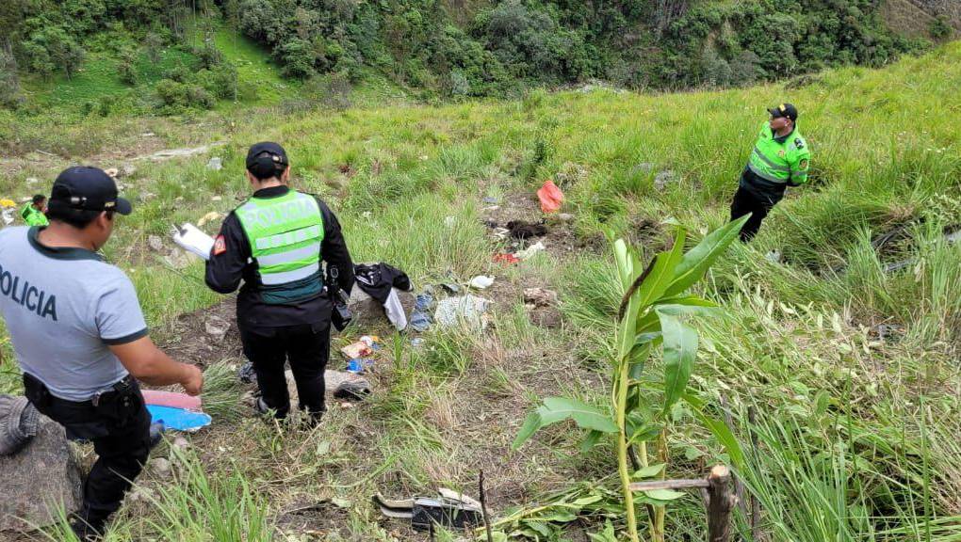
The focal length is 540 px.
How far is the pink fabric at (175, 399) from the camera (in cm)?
288.5
